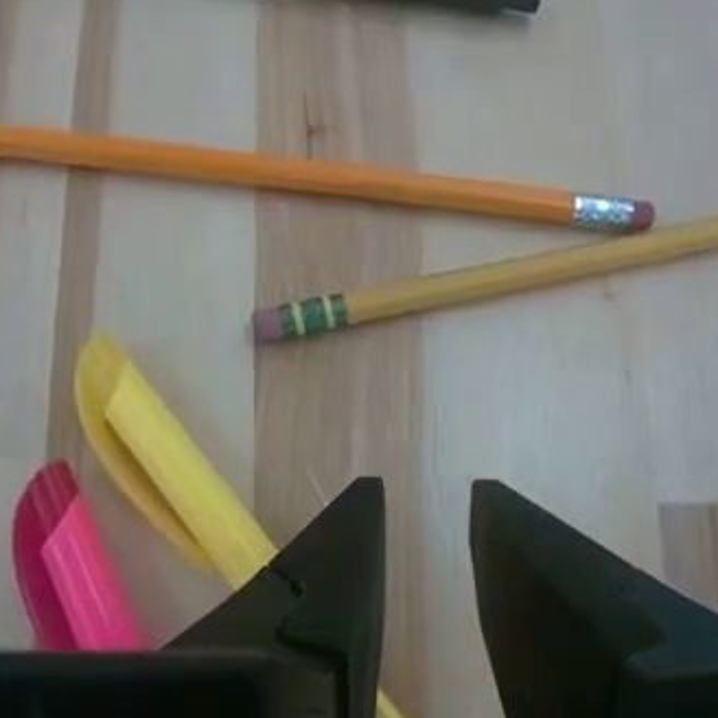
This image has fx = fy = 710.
Question: Would turning the camera to the left make the pink marker at (x=77, y=563) drift toward the edge of the frame?
Answer: no

Question: To move the pink marker at (x=77, y=563) farther from the middle of the picture, which way would it have to go, right or left?
Answer: left

